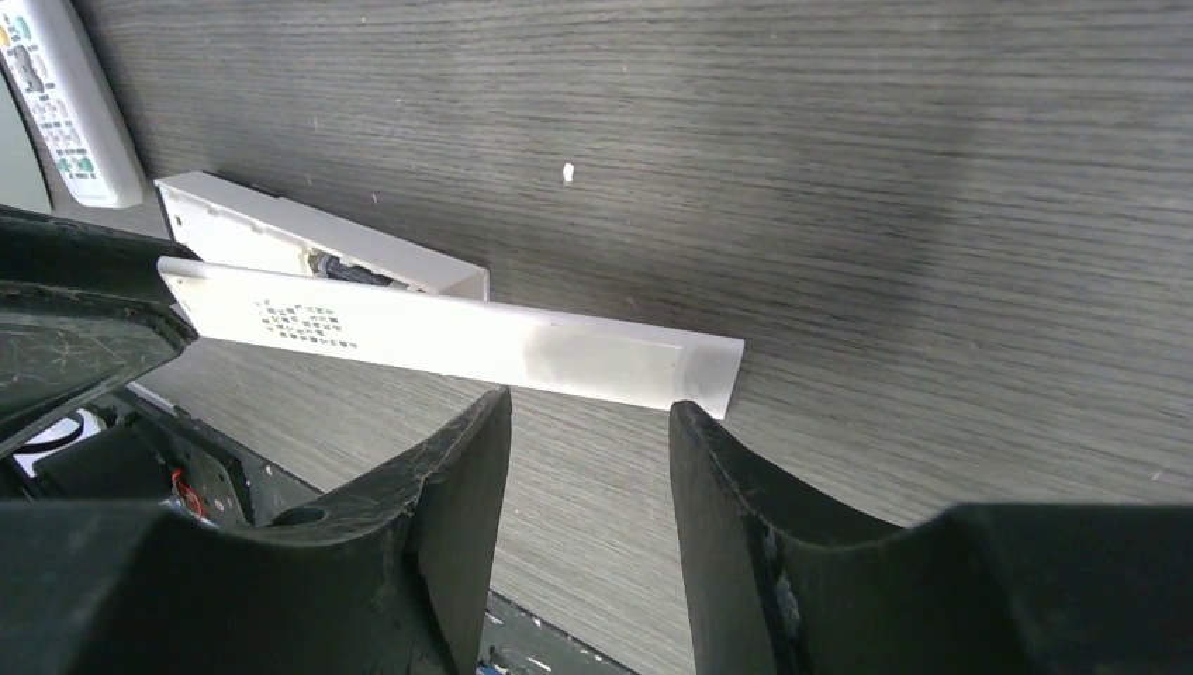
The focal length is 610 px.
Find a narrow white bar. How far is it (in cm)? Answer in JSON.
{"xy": [607, 359], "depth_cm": 14.8}
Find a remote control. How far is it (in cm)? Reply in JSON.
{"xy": [51, 59], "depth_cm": 24.1}
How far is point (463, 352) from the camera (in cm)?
15.6
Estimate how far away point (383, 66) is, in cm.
17.6
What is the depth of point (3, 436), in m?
0.147
